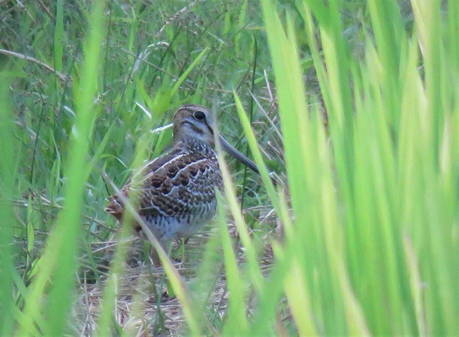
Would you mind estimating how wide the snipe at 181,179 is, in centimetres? 7.9
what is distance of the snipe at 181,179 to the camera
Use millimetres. 1268
